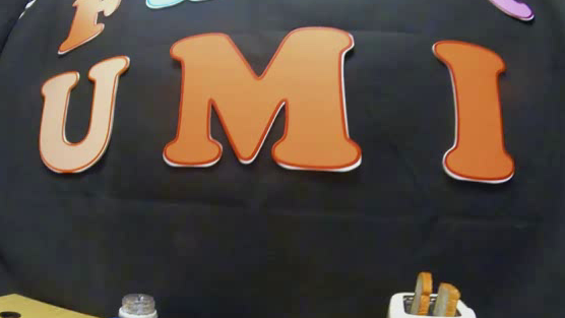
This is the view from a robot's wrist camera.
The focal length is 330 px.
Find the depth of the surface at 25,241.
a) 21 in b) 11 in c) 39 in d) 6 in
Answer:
a) 21 in
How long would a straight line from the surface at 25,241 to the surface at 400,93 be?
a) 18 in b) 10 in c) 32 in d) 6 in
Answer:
c) 32 in
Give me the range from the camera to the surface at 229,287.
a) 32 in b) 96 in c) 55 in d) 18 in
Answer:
d) 18 in
